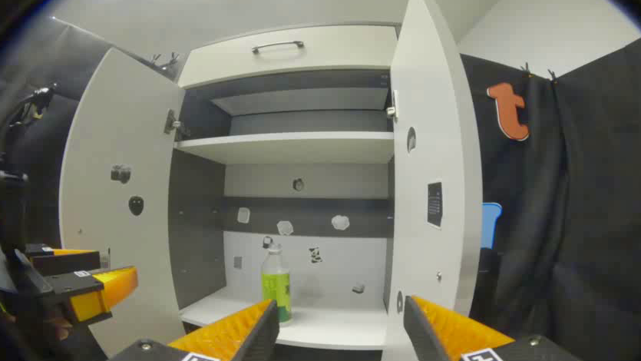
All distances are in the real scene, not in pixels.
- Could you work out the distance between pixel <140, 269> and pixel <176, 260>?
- 13.8 cm
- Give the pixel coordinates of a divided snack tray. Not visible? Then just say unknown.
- unknown
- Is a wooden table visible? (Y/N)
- N
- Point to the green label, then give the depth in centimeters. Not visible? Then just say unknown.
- <276, 283>, 50.8 cm
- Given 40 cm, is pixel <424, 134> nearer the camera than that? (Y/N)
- Y
